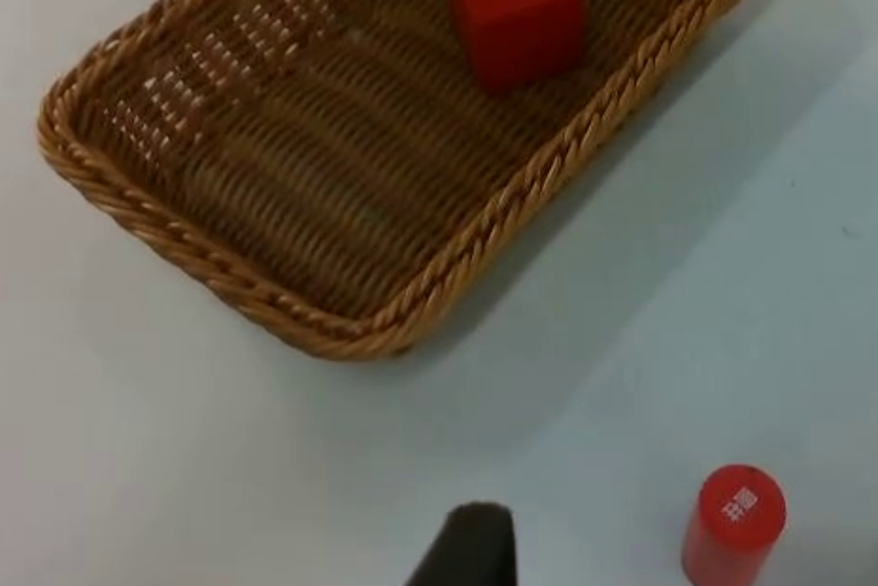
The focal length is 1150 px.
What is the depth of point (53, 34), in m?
0.555
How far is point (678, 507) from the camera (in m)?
0.433
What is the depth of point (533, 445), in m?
0.447
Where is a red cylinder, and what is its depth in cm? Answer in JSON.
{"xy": [739, 522], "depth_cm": 36.9}
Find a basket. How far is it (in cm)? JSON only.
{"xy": [289, 127], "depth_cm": 50.9}
